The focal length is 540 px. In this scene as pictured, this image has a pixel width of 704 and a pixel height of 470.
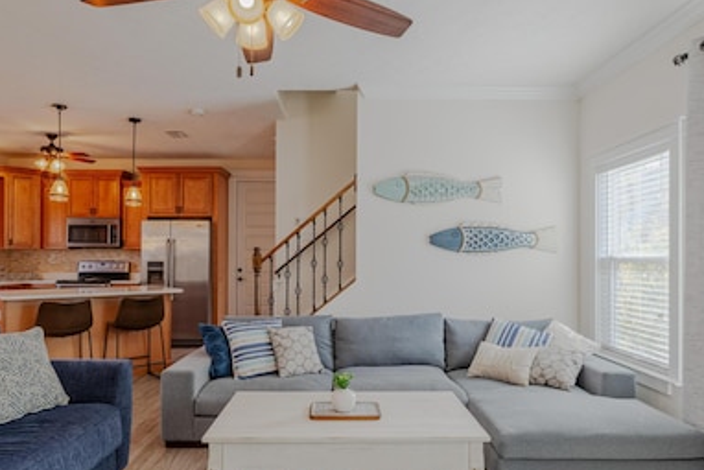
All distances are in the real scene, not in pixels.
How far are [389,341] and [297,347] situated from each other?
2.45ft

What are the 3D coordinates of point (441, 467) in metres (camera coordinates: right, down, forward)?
(0.39, 1.02, 2.32)

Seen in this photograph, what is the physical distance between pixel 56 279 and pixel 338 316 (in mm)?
5122

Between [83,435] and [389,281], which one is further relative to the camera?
[389,281]

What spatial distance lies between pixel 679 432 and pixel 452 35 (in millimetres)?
2732

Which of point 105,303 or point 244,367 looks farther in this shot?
point 105,303

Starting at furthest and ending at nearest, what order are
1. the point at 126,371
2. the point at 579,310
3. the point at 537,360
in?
1. the point at 579,310
2. the point at 537,360
3. the point at 126,371

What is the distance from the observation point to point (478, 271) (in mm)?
4762

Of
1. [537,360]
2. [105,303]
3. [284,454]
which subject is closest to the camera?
[284,454]

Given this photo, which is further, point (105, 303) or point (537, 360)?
point (105, 303)

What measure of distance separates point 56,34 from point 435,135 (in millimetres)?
2965

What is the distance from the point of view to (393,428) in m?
2.40

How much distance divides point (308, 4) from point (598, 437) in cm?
252

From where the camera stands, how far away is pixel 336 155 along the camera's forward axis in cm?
556

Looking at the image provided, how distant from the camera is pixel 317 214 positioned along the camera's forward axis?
16.7ft

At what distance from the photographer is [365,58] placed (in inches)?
163

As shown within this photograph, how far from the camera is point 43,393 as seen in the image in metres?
2.75

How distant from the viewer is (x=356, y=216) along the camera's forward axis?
15.9 ft

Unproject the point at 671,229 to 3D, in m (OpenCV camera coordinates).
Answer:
(2.00, -0.03, 3.43)

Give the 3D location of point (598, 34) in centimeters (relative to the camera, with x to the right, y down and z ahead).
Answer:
(162, -131, 370)

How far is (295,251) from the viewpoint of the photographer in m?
5.54

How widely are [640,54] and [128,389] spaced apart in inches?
156

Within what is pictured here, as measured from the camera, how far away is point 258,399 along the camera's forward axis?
9.65 ft
